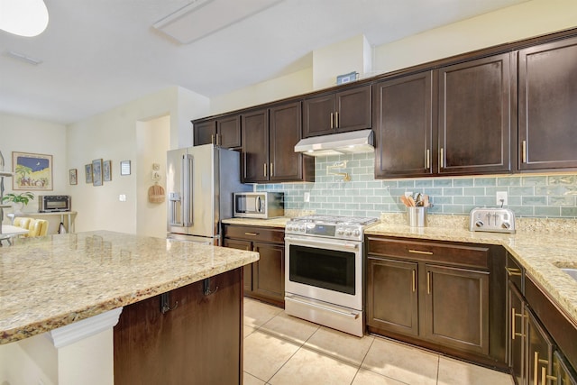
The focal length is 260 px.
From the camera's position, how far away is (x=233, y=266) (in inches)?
43.1

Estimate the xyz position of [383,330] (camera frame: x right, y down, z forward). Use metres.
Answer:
(0.80, 1.17, 2.18)

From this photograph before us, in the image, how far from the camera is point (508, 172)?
6.36 feet

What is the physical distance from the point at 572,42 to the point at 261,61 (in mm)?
2676

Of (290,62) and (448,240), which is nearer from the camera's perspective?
(448,240)

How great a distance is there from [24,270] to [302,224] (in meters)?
1.91

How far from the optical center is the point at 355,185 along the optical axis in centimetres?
289

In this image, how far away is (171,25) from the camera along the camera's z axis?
2.33 meters

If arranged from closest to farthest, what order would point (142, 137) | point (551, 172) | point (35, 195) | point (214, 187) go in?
point (551, 172)
point (214, 187)
point (142, 137)
point (35, 195)

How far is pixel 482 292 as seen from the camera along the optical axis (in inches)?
70.1

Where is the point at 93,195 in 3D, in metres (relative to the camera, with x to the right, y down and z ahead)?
(-3.89, 0.05, 5.13)

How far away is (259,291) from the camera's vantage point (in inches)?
113

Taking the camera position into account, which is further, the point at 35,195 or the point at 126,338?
the point at 35,195

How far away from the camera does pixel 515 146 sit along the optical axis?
191cm

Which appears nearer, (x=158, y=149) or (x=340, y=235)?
(x=340, y=235)

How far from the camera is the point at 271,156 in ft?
10.4

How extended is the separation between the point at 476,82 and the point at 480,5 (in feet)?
2.41

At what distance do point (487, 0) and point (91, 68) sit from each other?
166 inches

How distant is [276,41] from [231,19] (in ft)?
1.95

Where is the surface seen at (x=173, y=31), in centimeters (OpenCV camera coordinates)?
(-107, -150, 240)

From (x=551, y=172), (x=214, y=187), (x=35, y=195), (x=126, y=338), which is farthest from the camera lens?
(x=35, y=195)

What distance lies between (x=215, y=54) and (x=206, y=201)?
1.69 meters

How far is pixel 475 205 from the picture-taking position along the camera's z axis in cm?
228
